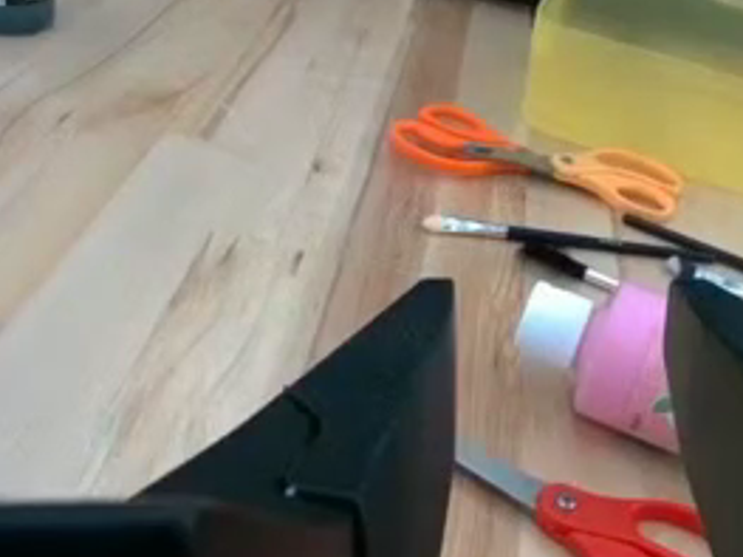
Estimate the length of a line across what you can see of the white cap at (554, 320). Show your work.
Actual size ≈ 2.6 cm
Edges: (539, 362), (564, 293)
Apparent size = √((564 − 539)² + (362 − 293)²) = 73 px
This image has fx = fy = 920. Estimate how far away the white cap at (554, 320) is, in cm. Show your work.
Depth = focal length × actual size ÷ apparent size = 920 × 2.6 ÷ 73 = 32.8 cm
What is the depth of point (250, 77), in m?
0.505
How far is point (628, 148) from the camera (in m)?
0.528
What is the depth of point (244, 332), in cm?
32.8
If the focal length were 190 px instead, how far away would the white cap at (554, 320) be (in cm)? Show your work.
Depth = focal length × actual size ÷ apparent size = 190 × 2.6 ÷ 73 = 6.8 cm
